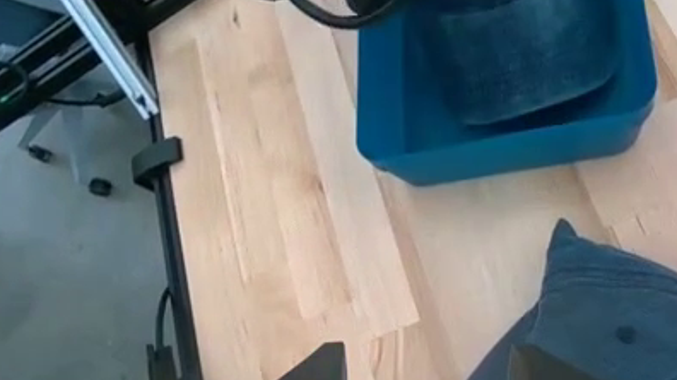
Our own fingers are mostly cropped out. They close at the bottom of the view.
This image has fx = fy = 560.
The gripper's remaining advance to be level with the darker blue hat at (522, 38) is 303 mm.
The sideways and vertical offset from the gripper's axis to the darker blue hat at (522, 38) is 83 mm to the right and 72 mm up.
